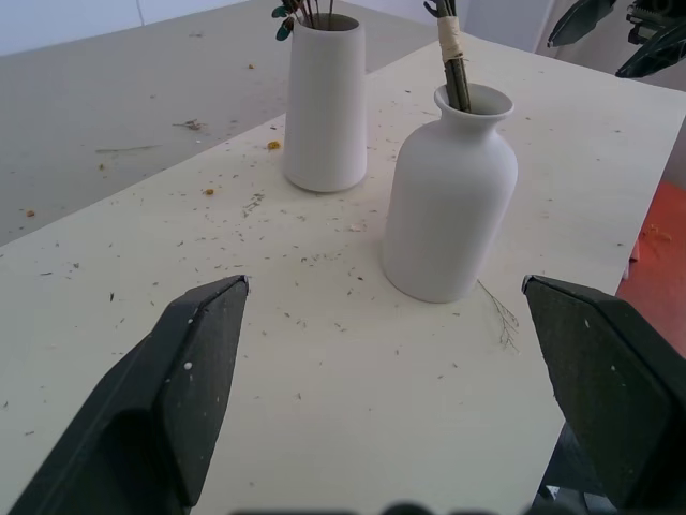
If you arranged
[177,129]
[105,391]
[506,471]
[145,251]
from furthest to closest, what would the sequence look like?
[177,129], [145,251], [506,471], [105,391]

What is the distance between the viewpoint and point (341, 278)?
31.6cm

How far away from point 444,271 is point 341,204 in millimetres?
133

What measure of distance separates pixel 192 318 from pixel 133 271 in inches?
10.33

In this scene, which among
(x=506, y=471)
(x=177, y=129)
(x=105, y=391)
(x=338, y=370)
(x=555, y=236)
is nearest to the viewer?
(x=105, y=391)

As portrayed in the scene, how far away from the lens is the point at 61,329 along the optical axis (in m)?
0.266

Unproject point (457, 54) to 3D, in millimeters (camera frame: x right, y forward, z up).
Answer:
(65, 238, 117)

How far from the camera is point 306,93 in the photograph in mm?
329

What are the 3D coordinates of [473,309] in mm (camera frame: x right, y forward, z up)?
(93, 301, -35)

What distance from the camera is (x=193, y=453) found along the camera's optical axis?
6.9cm

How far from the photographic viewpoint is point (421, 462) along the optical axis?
223 mm

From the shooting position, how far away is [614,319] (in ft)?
0.238

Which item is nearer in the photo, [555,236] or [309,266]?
[309,266]

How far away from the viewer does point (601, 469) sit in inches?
2.94

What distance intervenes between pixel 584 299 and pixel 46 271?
0.340 m

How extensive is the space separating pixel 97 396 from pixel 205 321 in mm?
21

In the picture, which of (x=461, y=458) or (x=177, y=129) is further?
(x=177, y=129)

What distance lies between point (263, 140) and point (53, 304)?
0.841ft

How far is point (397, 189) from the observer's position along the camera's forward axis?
27.0 centimetres

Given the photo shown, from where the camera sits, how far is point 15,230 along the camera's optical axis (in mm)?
329

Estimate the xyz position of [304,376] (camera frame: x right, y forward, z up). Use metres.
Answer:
(-0.023, 0.256, -0.070)

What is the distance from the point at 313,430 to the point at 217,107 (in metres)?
0.403
